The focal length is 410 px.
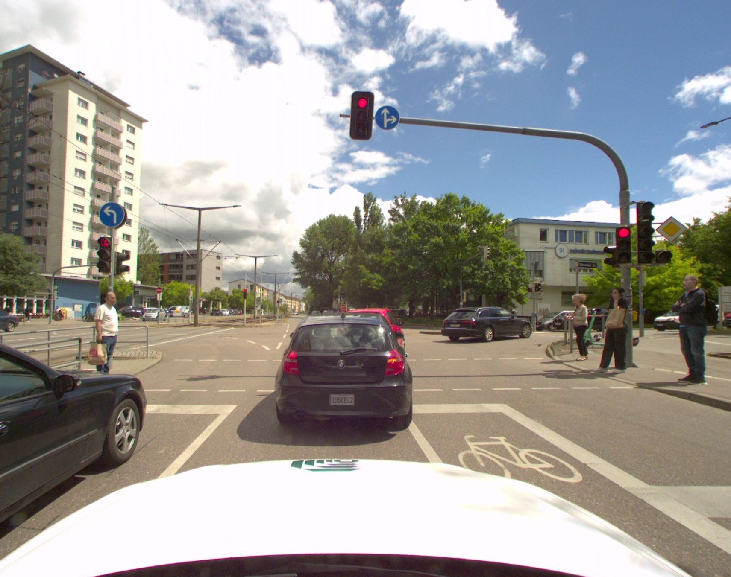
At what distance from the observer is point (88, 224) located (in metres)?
61.6

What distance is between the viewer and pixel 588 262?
16803mm

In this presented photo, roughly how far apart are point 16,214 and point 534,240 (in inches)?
2829

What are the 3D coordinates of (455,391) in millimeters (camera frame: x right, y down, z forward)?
(1483, 1752, 7228)

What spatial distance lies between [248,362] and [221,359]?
98 cm

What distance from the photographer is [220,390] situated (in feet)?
23.7

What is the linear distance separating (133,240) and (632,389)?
78.4 metres

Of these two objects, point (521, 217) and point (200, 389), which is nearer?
point (200, 389)

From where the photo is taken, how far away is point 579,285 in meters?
45.4

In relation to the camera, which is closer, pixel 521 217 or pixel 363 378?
pixel 363 378

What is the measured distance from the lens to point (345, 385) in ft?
15.2

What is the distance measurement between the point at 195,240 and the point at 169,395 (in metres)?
28.5

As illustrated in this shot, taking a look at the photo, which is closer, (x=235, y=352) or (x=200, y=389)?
(x=200, y=389)

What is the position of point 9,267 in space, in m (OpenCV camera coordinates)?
(-37.01, -2.21, 39.18)

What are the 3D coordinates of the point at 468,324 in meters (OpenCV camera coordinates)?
(4.05, 1.43, 17.24)

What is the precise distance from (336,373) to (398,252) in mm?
42319

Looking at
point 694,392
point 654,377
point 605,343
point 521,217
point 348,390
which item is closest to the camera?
point 348,390

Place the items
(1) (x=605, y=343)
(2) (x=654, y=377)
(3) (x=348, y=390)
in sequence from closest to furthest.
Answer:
1. (3) (x=348, y=390)
2. (2) (x=654, y=377)
3. (1) (x=605, y=343)

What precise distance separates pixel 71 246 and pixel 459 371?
69288mm

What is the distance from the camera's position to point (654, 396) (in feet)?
23.4

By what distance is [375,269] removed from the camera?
54896 millimetres

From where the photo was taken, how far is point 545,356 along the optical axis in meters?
12.3

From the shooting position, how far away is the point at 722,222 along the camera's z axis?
873 inches
